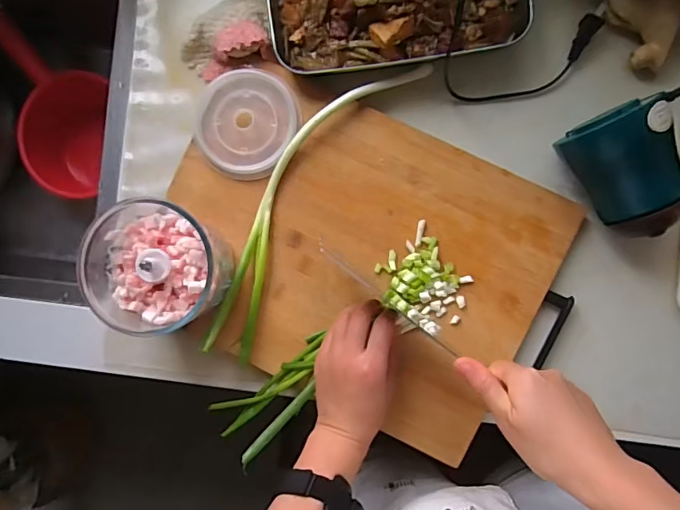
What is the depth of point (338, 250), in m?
0.491
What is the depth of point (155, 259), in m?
0.415
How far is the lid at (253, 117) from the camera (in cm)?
51.5
